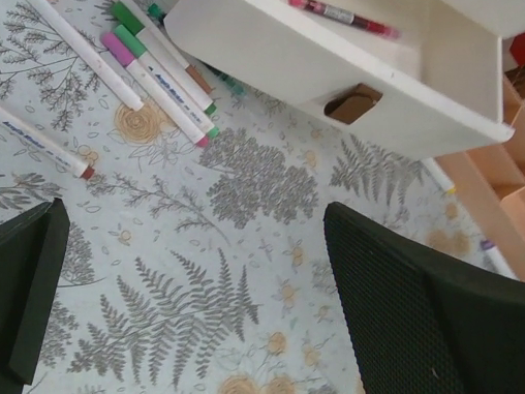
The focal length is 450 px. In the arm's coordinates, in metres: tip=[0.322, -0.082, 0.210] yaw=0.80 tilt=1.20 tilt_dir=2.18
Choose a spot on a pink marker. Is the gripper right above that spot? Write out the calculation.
Pink marker: at (357, 22)
Where the gripper would land: (73, 246)
Gap right in the image ≈ 0.200 m
Gap up in the image ≈ 0.184 m
Image right, in the arm's axes = (cos(yaw), sin(yaw)) = (cos(0.80), sin(0.80)) = (0.697, 0.717)
Image up, in the arm's axes = (-sin(yaw), cos(yaw)) = (-0.717, 0.697)
Move = gap right × image right + gap up × image up = 0.200 × (0.697, 0.717) + 0.184 × (-0.717, 0.697) = (0.007, 0.272) m
New position = tip + move = (0.322, -0.082) + (0.007, 0.272) = (0.329, 0.190) m
Length of the move = √(0.007² + 0.272²) = 0.272 m
Lined up (within 0.02 m)? 0.272 ≥ 0.02, so no
